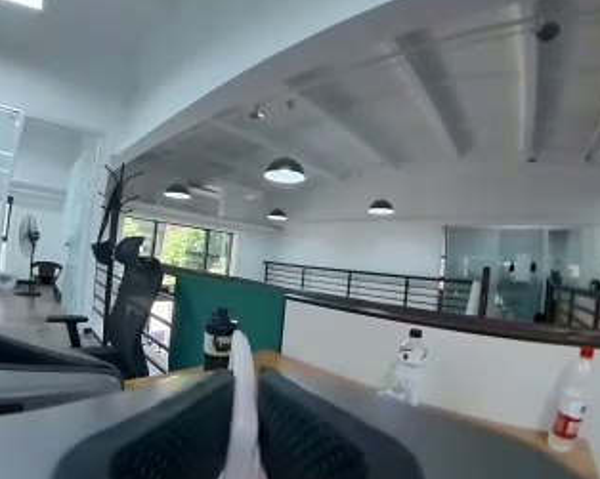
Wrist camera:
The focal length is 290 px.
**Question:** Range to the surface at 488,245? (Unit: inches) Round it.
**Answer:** The depth is 198 inches.

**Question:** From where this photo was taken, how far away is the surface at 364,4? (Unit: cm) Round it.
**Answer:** Estimated at 100 centimetres.

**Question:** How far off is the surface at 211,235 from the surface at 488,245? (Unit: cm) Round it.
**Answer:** Roughly 556 centimetres in a straight line.

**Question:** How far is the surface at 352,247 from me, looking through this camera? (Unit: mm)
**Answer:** Close to 6493 millimetres.

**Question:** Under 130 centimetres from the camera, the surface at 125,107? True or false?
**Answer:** False.

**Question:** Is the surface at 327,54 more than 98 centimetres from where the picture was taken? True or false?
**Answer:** True.

